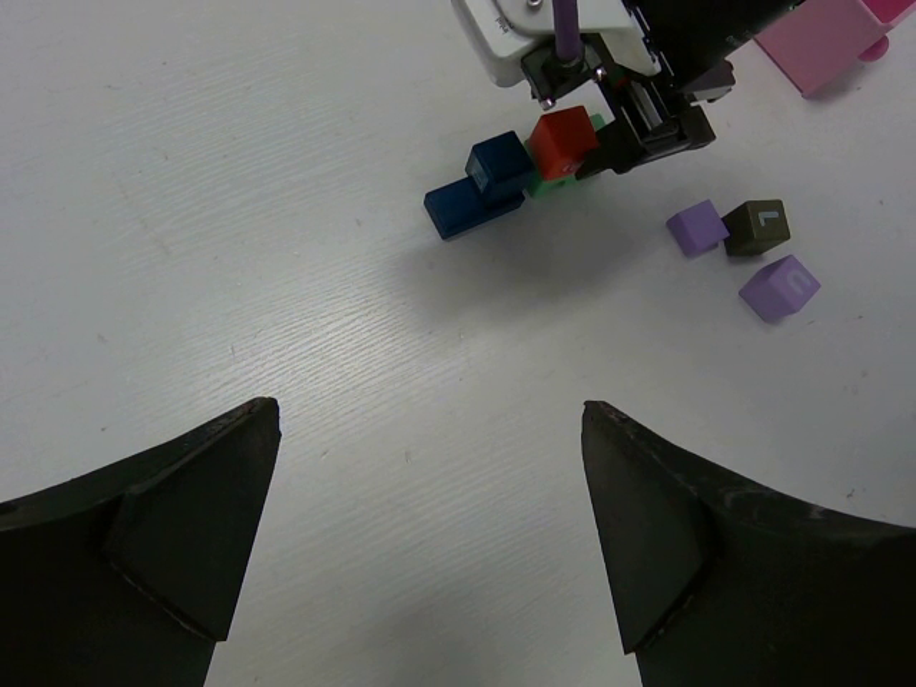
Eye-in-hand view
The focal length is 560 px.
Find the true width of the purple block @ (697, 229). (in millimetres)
Around 32 mm.
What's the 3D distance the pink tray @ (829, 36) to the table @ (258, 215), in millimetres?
Around 418 mm.
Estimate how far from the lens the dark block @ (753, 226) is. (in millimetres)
Around 373 mm.
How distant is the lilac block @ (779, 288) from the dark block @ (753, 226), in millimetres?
Around 45 mm.
